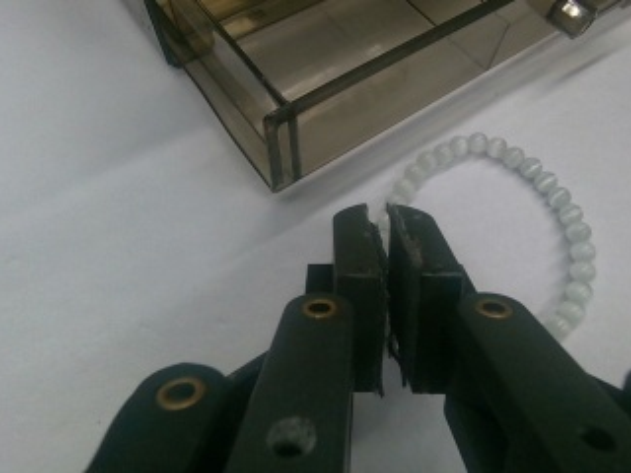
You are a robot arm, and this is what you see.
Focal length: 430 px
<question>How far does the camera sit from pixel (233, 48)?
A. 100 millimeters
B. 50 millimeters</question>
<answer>A.</answer>
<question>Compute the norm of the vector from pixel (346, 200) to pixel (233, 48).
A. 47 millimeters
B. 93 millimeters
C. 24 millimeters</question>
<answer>A.</answer>
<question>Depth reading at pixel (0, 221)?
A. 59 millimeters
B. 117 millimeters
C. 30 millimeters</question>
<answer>B.</answer>
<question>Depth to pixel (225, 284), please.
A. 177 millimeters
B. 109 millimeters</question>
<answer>B.</answer>
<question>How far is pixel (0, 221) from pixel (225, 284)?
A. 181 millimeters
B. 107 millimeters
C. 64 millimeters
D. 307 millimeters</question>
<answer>C.</answer>
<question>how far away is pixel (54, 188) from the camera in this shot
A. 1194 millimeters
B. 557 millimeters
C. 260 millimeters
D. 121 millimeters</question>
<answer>D.</answer>
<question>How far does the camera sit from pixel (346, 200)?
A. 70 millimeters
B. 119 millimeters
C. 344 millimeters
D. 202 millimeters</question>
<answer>B.</answer>
